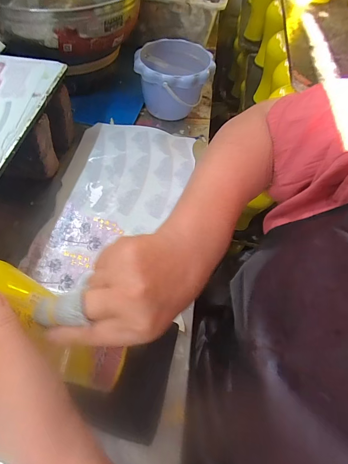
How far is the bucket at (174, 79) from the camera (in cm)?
62.4
